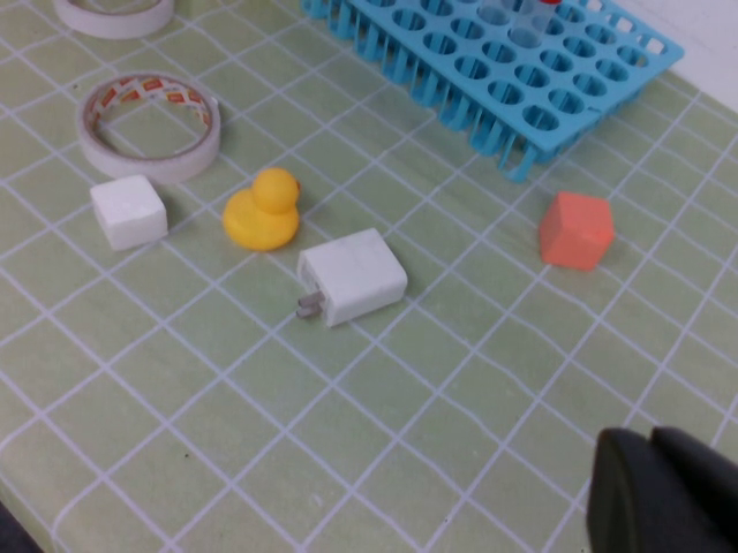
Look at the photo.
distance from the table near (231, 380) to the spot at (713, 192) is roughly 419mm
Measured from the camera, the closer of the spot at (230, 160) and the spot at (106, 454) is the spot at (106, 454).
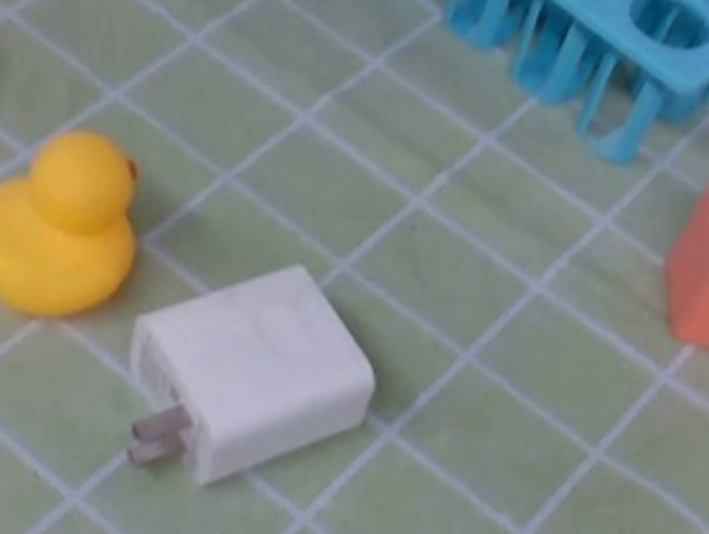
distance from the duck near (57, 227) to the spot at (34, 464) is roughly 69mm
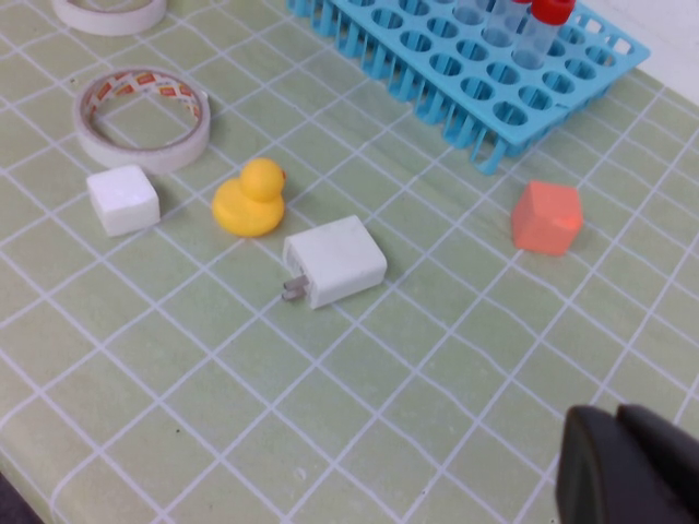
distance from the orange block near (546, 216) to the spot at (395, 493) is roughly 220mm
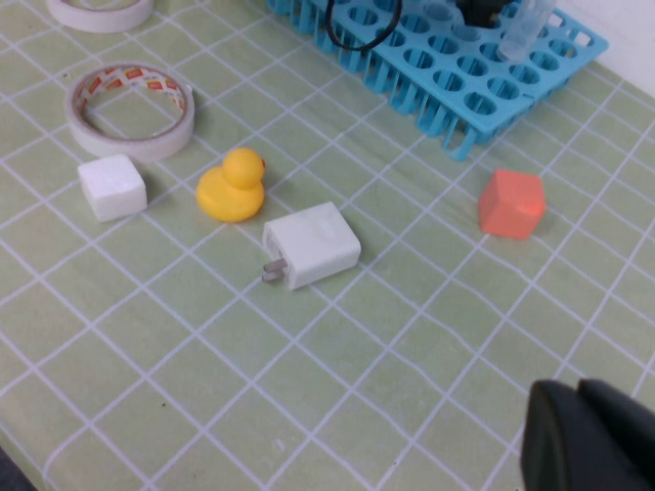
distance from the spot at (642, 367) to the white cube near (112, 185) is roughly 391mm
